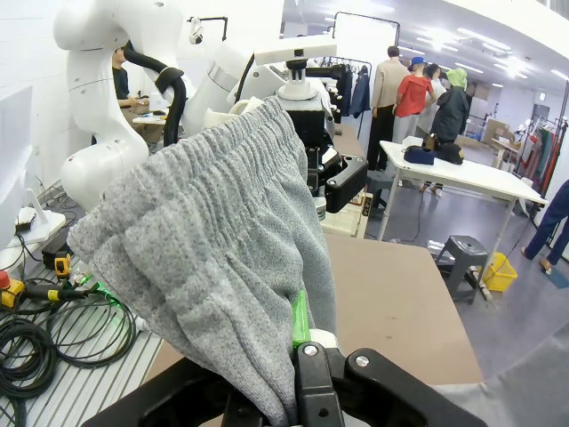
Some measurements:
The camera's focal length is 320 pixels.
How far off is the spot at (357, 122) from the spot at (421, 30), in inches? That's roughly 106.7 inches.
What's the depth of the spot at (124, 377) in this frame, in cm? Approximately 55.2 centimetres.
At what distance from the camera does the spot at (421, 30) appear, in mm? Roughly 4783 millimetres from the viewpoint.
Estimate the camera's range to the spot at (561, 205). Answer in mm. About 2142 millimetres.
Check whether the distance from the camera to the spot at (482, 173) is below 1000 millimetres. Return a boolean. false
